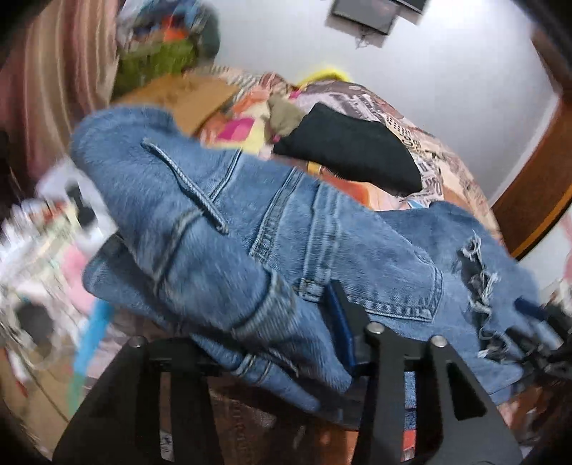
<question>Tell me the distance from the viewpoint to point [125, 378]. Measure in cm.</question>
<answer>4.1 cm.</answer>
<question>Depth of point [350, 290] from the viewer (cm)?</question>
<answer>11.1 cm.</answer>
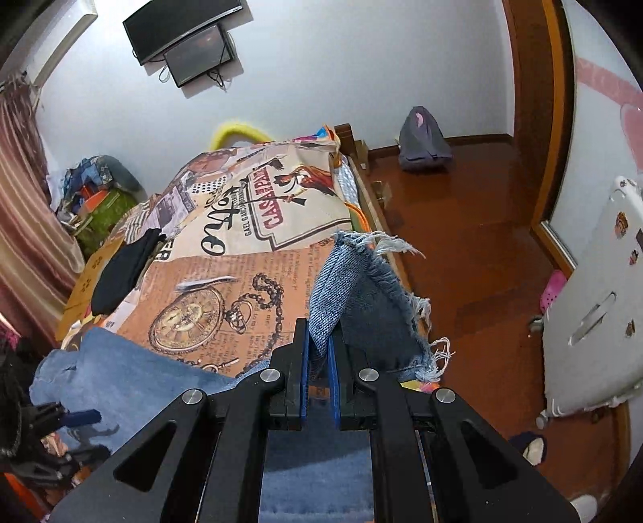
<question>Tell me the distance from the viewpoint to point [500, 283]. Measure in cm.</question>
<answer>77.6 cm.</answer>
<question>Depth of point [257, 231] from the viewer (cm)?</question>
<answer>46.5 cm.</answer>
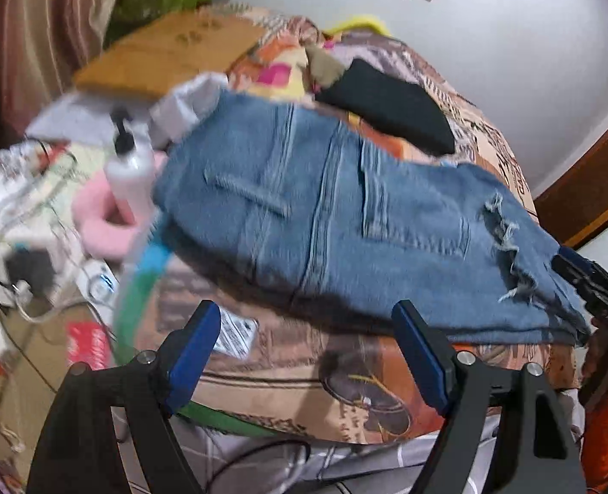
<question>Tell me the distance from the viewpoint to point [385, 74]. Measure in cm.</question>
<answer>45.0 cm.</answer>
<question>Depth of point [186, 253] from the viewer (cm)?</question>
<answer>15.7 cm.</answer>
